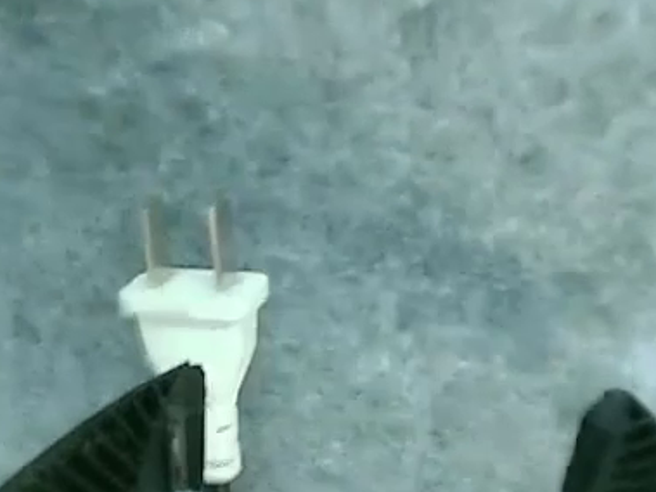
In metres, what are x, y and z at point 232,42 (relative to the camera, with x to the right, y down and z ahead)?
(-0.016, -0.034, 0.131)

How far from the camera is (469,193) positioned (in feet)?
0.43

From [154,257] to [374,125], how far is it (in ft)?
0.15

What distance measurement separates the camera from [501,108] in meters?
0.13

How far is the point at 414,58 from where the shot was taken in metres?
0.13

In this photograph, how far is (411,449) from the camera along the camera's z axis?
14.4 cm

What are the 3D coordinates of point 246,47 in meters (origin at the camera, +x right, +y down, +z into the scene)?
(-0.014, -0.034, 0.131)

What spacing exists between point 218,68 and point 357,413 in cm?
6.6

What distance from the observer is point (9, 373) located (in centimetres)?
14.8

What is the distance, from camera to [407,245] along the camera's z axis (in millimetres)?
136

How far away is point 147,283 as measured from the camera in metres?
0.14

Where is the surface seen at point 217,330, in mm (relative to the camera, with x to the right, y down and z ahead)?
(-19, 15, 136)

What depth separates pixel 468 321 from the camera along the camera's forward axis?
137 mm

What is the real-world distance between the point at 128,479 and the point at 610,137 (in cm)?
9.0

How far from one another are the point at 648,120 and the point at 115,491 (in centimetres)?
9.7

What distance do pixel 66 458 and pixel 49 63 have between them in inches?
2.81

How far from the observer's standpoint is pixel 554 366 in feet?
0.45
